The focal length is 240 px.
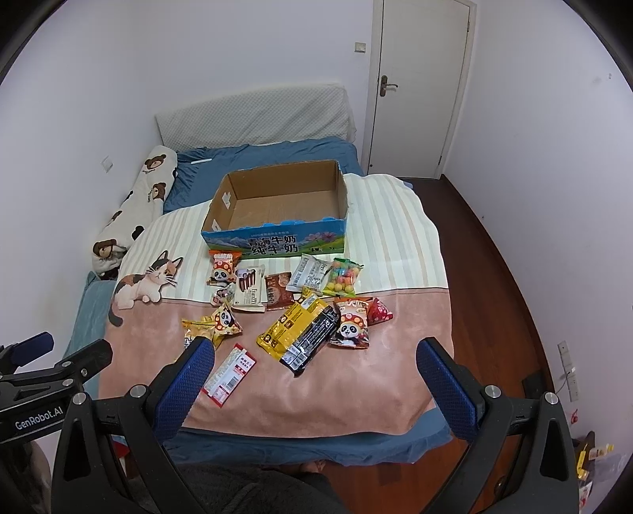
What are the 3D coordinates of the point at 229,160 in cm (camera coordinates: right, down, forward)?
(-61.9, -78.6, 159.0)

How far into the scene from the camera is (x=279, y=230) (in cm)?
53.1

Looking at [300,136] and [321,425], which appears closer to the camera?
[321,425]

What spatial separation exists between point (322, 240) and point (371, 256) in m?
0.133

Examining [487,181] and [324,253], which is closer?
[324,253]

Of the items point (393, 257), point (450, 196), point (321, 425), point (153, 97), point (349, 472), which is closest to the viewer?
point (321, 425)

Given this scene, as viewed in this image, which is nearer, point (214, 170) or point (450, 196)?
point (214, 170)

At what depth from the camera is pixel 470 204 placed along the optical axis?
192.4 cm

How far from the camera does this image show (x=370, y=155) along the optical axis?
2.058 meters

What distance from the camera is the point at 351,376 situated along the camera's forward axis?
0.460 m

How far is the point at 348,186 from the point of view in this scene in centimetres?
76.2

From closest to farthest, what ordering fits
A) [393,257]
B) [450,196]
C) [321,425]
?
1. [321,425]
2. [393,257]
3. [450,196]

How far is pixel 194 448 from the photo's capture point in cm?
56.1

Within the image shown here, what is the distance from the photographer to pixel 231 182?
69.9cm

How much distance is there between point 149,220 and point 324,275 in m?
1.176

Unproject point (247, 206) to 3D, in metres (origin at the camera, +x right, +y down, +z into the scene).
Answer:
(-0.209, -0.192, 0.733)

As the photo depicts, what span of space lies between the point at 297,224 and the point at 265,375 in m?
0.331

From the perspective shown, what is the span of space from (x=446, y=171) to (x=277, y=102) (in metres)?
1.817

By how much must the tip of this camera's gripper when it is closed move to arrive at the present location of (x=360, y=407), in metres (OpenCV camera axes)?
(0.092, 0.249, 0.305)

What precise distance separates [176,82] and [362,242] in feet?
6.308

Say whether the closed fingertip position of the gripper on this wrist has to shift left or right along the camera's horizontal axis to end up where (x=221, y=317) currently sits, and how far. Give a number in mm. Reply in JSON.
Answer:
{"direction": "left", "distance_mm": 213}

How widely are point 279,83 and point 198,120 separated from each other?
2.289ft

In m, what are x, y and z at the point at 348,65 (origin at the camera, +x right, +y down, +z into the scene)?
(0.259, -1.544, 1.372)

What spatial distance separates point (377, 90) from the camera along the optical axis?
5.102 ft

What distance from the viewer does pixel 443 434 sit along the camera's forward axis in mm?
599

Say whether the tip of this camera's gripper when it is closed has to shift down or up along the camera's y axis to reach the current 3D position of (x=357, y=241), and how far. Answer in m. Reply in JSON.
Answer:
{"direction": "up", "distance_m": 0.105}

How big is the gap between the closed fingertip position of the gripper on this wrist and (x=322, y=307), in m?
0.399
